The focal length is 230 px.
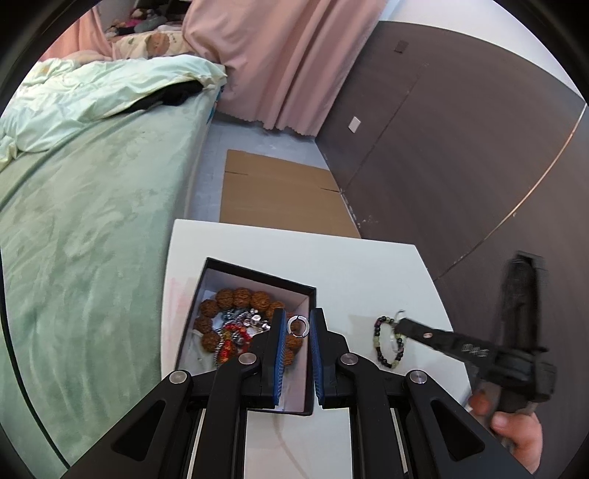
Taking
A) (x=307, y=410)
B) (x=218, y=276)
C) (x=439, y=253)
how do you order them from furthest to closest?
(x=439, y=253) → (x=218, y=276) → (x=307, y=410)

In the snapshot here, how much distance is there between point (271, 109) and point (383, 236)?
1105 mm

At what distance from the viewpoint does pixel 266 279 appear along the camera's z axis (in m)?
0.20

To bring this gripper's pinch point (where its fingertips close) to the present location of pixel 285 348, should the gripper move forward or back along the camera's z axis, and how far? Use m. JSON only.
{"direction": "forward", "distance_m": 0.058}

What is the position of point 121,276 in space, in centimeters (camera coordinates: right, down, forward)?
(-19.0, 2.2, 19.2)

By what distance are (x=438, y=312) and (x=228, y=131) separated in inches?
60.47

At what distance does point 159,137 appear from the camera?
1.168 feet

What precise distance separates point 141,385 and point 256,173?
1130mm

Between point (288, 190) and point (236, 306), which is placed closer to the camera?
point (236, 306)

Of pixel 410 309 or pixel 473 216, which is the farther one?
pixel 473 216

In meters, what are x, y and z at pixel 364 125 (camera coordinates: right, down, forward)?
(0.390, -0.746, 1.096)

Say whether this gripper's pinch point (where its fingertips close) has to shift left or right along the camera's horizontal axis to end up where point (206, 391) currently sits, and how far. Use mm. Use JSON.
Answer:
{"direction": "left", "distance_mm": 31}

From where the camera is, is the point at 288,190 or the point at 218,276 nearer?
the point at 218,276

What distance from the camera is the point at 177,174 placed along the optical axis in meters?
0.33

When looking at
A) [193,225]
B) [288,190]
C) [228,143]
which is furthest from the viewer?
[228,143]

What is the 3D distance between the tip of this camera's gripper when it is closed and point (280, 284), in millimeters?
75

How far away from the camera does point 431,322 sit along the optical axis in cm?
32.1

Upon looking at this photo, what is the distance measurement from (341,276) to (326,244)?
5.6 centimetres

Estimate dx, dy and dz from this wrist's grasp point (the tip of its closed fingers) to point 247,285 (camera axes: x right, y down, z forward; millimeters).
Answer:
(-45, -8, 75)

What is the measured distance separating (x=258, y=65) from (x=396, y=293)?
1469 millimetres

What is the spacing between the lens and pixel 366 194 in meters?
1.09

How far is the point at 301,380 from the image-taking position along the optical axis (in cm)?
16.8

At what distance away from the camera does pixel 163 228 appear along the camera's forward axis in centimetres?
25.4

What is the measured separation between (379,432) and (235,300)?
178 millimetres

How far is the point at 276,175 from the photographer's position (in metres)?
1.18

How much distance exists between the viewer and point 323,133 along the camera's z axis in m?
1.53

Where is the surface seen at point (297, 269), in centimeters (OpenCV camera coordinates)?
(0.1, 1.7, 28.9)
